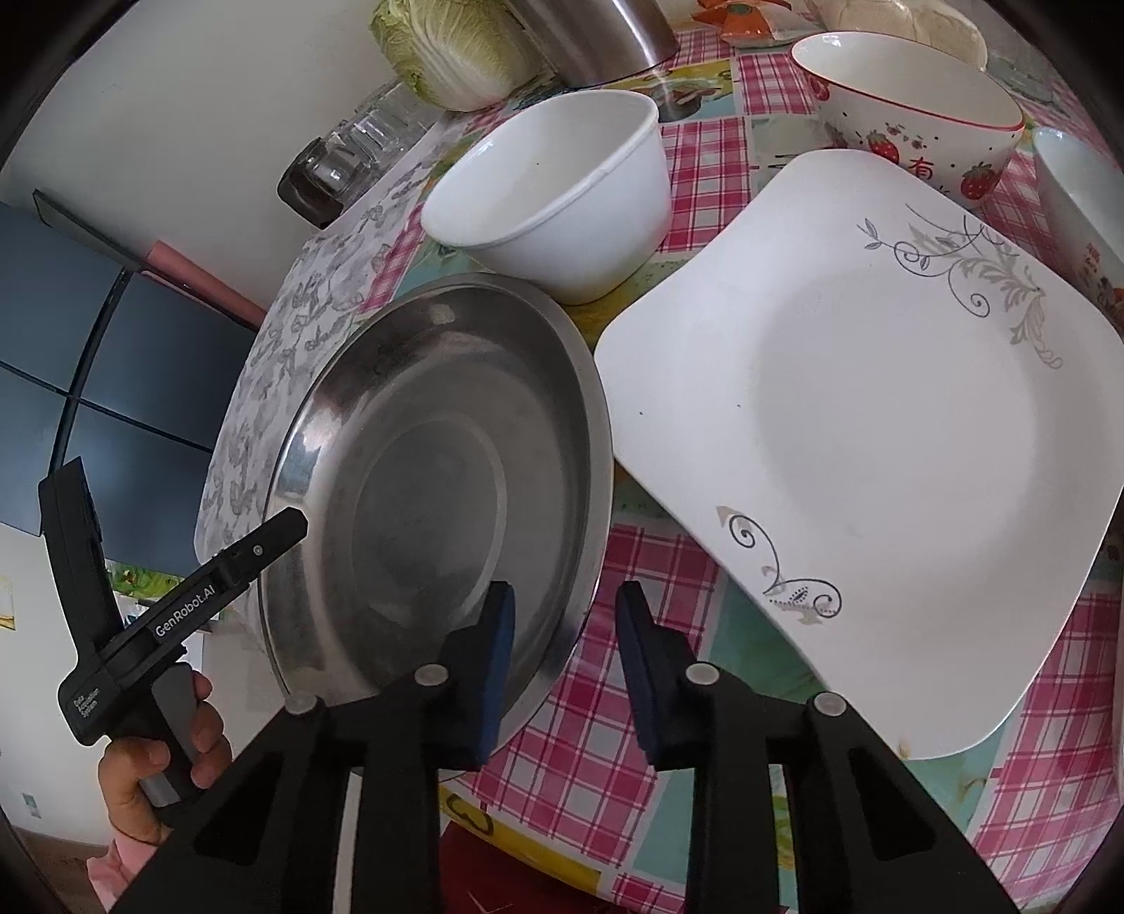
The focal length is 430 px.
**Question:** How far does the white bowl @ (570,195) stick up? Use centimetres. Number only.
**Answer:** 6.2

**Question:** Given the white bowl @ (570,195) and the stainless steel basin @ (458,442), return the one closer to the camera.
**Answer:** white bowl

